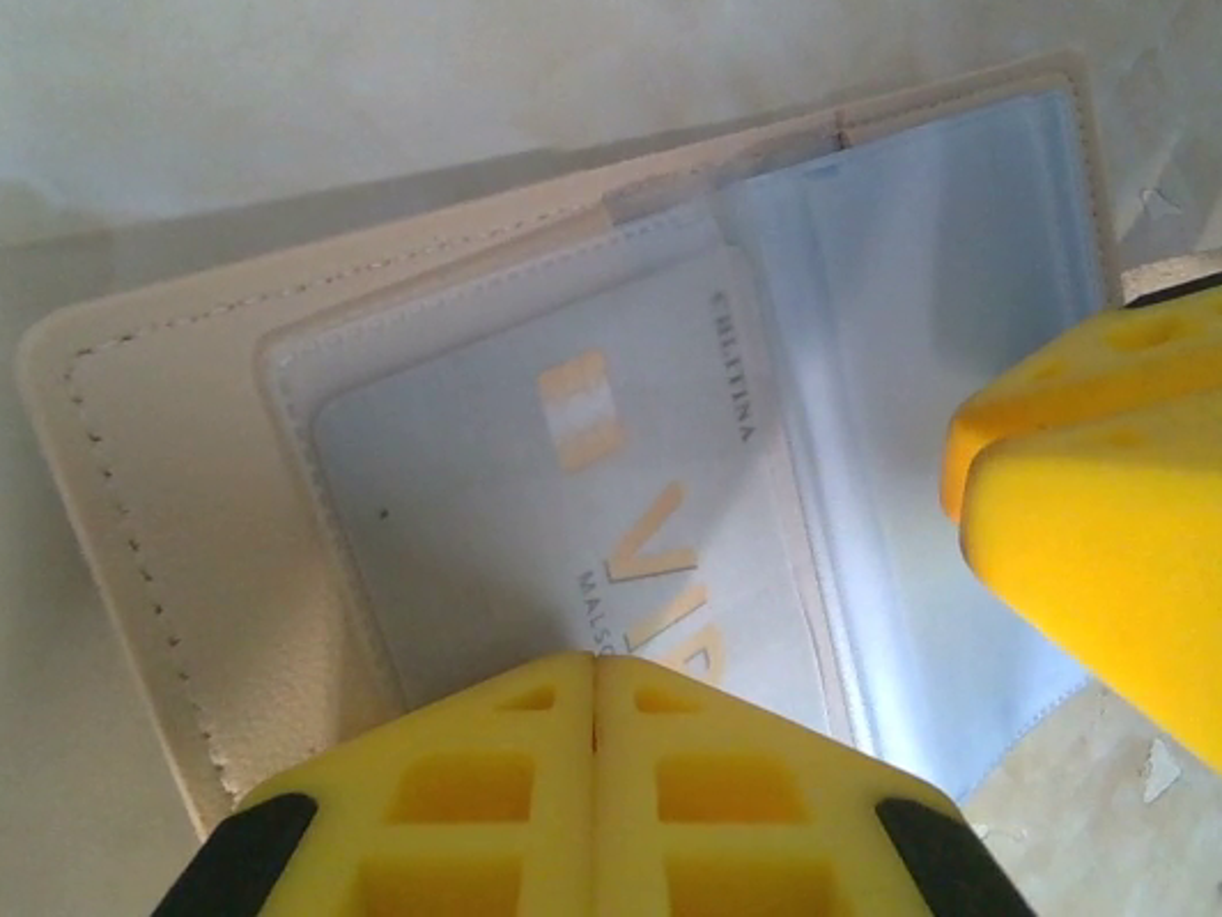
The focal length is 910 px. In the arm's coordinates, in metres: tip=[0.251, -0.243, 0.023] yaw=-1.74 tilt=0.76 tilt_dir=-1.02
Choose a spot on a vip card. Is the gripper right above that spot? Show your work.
Vip card: at (534, 504)
Where the gripper would land: (547, 680)
Offset right in the picture ≈ -0.003 m
Offset up in the picture ≈ 0.020 m
Picture right, in the arm's axes = (cos(yaw), sin(yaw)) = (cos(-1.74), sin(-1.74)) = (-0.168, -0.986)
Picture up, in the arm's axes = (-sin(yaw), cos(yaw)) = (0.986, -0.168)
Move = offset right × picture right + offset up × picture up = -0.003 × (-0.168, -0.986) + 0.020 × (0.986, -0.168) = (0.020, 0.000) m
Goal = tip + move = (0.251, -0.243) + (0.020, 0.000) = (0.271, -0.243) m
Distance to move = √(0.020² + 0.000²) = 0.02000 m
Lined up (within 0.02 m)? 0.02000 ≥ 0.02, so no
